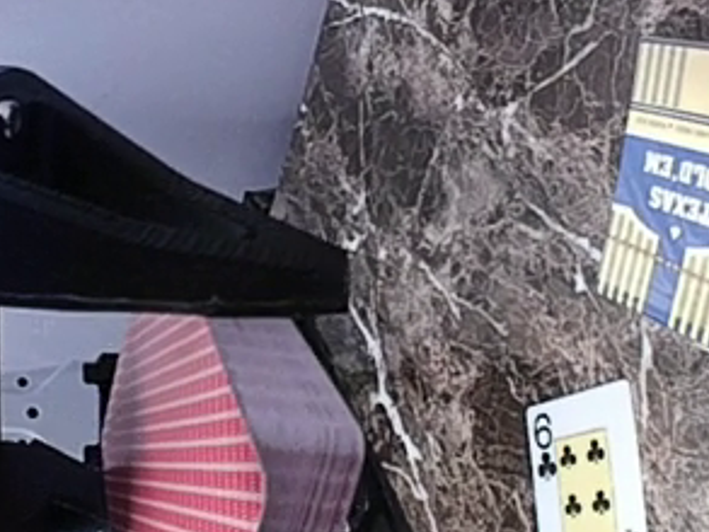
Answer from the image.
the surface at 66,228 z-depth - 10.6 cm
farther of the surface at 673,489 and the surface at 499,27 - The surface at 499,27
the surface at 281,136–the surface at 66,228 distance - 55.5 cm
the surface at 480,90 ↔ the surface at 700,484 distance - 21.0 cm
